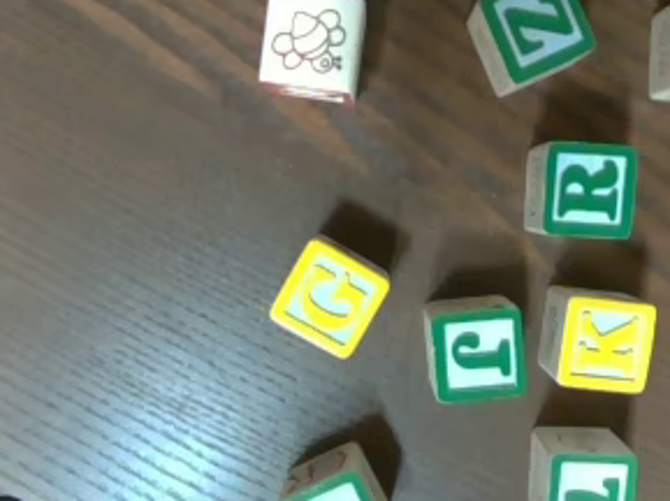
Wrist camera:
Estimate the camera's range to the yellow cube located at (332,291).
24.5 cm.
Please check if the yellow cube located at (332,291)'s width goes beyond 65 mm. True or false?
False.
